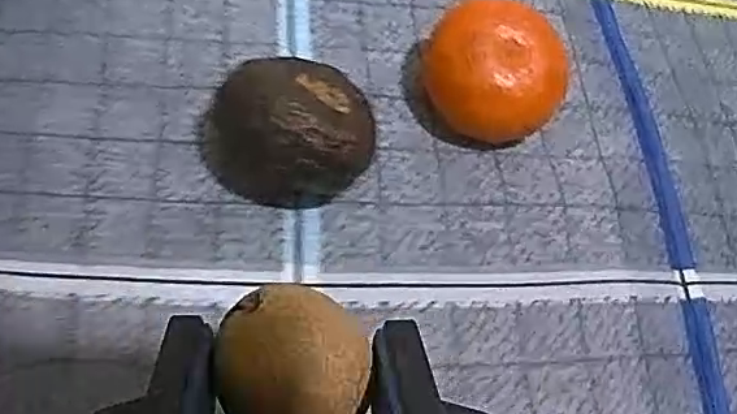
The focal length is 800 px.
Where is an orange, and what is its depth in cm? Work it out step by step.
Location: (490, 59)
Edge pixels: (429, 37), (561, 103)
Size in pixels = √((561 - 429)² + (103 - 37)²) = 148 px
Physical size ≈ 3.8 cm
Distance = focal length × physical size / size in pixels = 800 × 3.8 / 148 = 20.5 cm
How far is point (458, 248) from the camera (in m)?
0.190
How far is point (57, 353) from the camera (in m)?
0.164
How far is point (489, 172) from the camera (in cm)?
20.2
